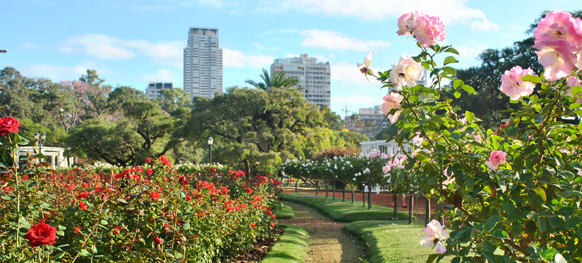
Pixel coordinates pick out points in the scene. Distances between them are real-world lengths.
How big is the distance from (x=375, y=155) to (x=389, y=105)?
319 inches

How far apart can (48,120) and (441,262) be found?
33.9 m

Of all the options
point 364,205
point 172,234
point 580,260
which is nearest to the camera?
point 580,260

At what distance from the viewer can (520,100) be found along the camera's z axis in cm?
177

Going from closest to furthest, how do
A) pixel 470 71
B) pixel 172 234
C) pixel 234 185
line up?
pixel 172 234
pixel 234 185
pixel 470 71

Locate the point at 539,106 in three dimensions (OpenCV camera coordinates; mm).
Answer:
(974, -99, 1633)

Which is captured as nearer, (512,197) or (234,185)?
(512,197)

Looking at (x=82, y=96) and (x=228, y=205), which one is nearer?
(x=228, y=205)

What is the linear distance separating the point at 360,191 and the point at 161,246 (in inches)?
673

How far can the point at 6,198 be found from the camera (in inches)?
87.7

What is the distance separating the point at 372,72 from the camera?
171 centimetres

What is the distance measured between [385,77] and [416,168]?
0.51 meters

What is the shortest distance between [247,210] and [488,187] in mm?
4371

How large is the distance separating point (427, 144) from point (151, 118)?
2160 centimetres

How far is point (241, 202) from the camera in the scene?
6207 mm

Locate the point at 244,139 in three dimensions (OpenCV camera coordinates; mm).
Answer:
(-1953, 316, 17469)

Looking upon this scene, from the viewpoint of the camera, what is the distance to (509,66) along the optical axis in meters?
13.9

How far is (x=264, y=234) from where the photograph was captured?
6.82 meters

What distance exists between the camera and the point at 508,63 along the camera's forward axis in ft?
46.4

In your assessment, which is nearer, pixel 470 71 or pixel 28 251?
pixel 28 251

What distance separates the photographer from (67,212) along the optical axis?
3607 mm

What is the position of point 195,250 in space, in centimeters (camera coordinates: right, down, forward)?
(-91, 114, 397)

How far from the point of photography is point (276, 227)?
8188 millimetres
